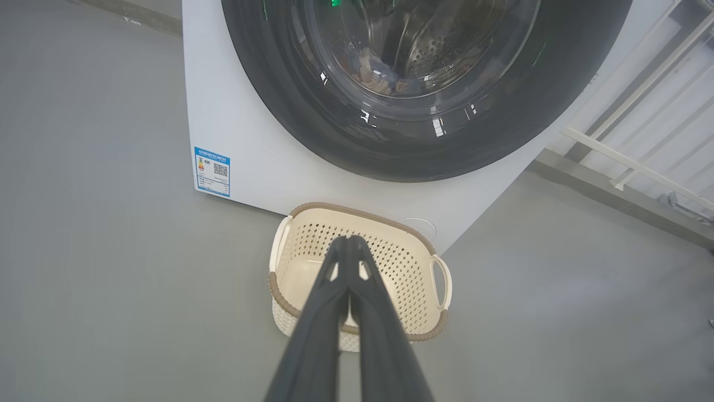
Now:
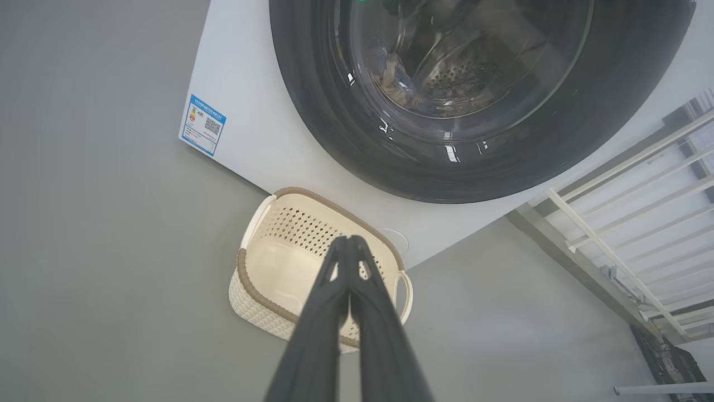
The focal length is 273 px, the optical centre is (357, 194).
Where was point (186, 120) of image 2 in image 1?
[196, 171]
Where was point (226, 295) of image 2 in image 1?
[272, 319]
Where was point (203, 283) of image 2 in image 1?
[248, 314]
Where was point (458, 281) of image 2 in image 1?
[502, 252]
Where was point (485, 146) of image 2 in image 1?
[473, 110]
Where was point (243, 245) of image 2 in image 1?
[272, 269]
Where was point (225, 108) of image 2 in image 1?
[225, 150]
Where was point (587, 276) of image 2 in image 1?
[645, 211]
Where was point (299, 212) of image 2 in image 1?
[319, 225]
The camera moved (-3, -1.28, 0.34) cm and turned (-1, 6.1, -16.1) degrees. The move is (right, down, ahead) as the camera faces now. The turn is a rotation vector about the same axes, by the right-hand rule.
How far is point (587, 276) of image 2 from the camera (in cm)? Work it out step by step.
Same point in image 1: (645, 211)
Lens distortion: too large to triangulate
Depth ≈ 136.5 cm
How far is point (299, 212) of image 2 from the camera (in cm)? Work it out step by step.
Same point in image 1: (319, 225)
Lens distortion: small
Without the rotation = (319, 225) rotated by (1, -6.1, 16.1) degrees = (283, 205)
Disparity in x = 283 − 299 = -16 px
Pixels from centre = 283 − 357 = -74 px
Depth = (focal length × move right − pixels from centre × move ahead) ÷ disparity = (273 × (-3) − (-74) × 0.34) ÷ (-16) = (-819 − (-25.16)) ÷ (-16) = -793.84 ÷ (-16) = 49.6 cm
